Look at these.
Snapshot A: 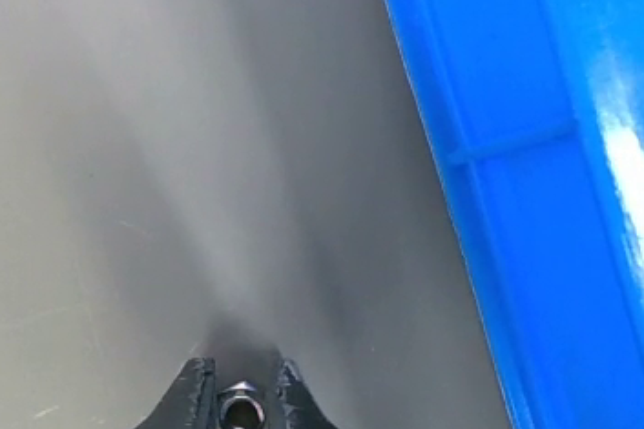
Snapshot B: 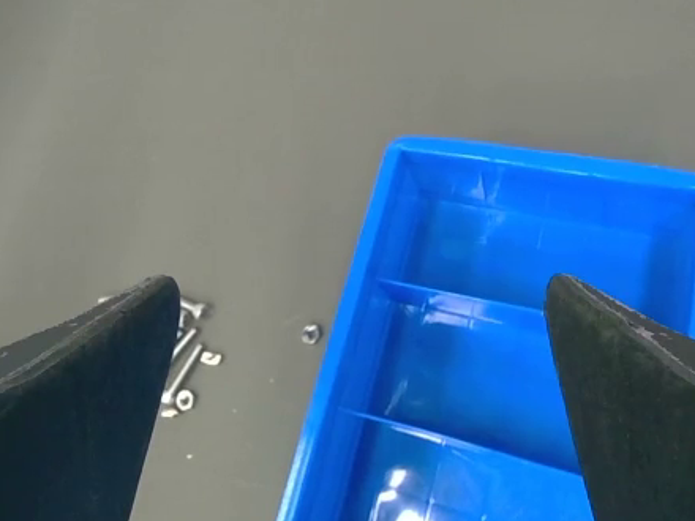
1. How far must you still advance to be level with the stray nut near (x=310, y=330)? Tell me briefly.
Around 5.6 inches forward.
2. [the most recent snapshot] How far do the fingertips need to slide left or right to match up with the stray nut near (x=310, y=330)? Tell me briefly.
Should be 1.7 inches left.
